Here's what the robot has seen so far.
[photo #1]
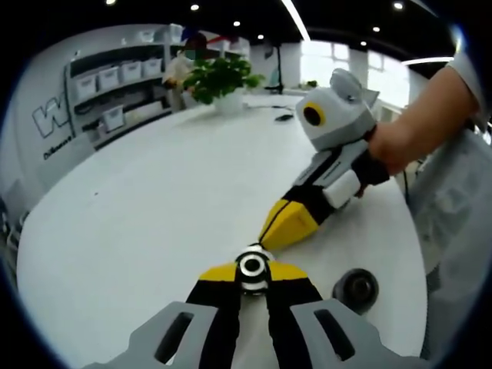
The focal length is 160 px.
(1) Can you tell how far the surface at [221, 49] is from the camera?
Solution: 2418 mm
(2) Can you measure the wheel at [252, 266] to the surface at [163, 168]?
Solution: 287 mm
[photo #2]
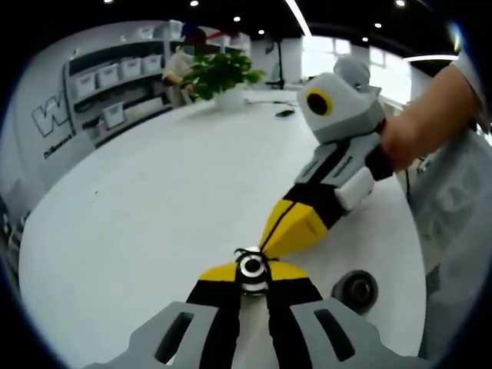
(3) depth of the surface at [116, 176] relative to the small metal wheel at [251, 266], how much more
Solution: 170 mm
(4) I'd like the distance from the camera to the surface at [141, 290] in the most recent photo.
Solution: 114 mm
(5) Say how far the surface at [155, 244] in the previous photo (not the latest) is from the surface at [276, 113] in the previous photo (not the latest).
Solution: 726 mm
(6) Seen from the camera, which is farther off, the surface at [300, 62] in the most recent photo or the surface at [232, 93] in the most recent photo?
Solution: the surface at [300, 62] in the most recent photo
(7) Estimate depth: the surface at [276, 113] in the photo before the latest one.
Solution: 702 mm
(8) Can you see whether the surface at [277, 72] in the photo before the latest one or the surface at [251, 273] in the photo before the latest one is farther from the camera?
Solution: the surface at [277, 72] in the photo before the latest one
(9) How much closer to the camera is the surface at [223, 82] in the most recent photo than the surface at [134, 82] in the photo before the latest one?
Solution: 728 mm
